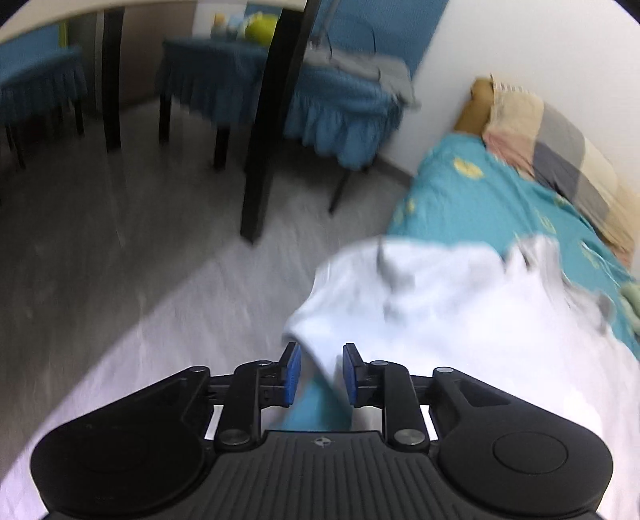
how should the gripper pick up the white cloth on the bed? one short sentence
Pinch a raised fold of the fabric and lift slowly so it doesn't drag the bedding.
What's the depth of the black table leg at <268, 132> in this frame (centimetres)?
58.9 centimetres from the camera.
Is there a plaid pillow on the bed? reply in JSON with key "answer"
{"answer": "yes"}
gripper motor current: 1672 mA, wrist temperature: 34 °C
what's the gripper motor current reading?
1672 mA
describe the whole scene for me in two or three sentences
The view shows a room with a grey floor and a bed on the right, with teal bedding, a plaid pillow and a white cloth lying on it. Seats with ruffled blue covers and a table with dark legs stand toward the back. A black two-finger gripper is at the bottom of the frame.
